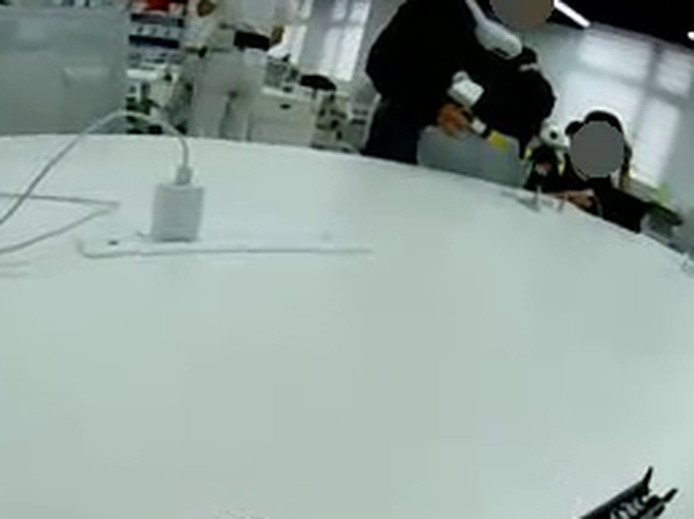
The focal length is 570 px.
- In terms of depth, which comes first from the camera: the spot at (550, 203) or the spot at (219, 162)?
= spot at (219, 162)
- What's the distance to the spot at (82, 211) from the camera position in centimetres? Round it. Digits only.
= 55
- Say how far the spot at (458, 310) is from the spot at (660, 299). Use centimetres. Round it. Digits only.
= 57
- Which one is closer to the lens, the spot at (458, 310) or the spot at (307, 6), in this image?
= spot at (458, 310)
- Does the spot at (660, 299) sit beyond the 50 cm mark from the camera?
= Yes.
